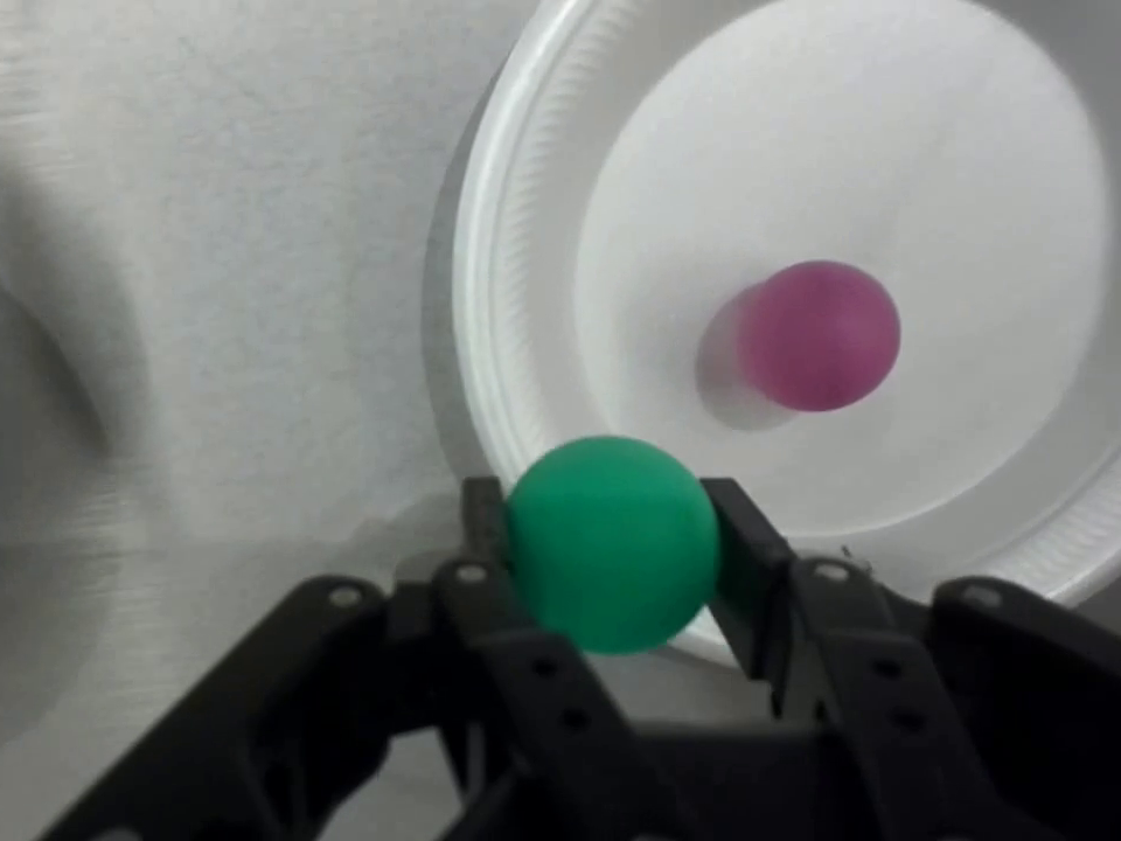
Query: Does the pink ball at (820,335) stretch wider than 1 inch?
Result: yes
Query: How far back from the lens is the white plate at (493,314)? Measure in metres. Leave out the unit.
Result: 0.218
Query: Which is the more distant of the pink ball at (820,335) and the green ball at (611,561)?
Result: pink ball
